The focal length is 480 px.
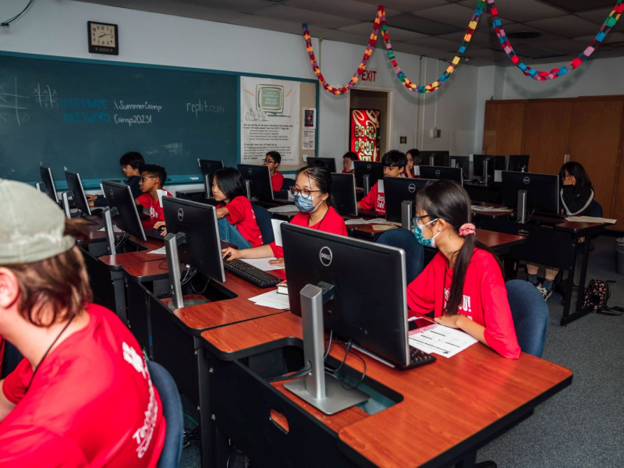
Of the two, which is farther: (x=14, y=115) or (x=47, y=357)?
(x=14, y=115)

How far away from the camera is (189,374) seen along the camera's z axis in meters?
1.83

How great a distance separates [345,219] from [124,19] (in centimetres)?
320

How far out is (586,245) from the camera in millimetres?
3771

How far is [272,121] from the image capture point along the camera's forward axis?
6.24 meters

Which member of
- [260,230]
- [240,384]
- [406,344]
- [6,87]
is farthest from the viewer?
[6,87]

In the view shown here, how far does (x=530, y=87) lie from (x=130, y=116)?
22.2 feet

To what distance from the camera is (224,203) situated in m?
3.49

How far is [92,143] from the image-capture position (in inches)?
198

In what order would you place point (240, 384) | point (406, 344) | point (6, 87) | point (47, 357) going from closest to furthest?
point (47, 357) → point (406, 344) → point (240, 384) → point (6, 87)

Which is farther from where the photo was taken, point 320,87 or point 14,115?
point 320,87

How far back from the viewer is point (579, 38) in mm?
6279

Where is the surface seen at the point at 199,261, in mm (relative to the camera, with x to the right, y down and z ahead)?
(-471, 116, 2022)

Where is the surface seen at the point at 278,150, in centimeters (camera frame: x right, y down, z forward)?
(-45, -110, 638)

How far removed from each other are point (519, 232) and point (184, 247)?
9.30ft

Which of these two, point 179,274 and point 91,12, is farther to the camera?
point 91,12

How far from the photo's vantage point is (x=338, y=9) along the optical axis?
5083 mm

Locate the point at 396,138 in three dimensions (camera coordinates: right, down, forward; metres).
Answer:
(1.34, -1.51, 7.61)

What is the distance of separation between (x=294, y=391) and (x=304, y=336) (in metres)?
0.18

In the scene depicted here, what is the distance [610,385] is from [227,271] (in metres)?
2.27

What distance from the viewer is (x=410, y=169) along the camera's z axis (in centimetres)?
619

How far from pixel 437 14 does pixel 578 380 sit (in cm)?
407

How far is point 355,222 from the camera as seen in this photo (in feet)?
12.4
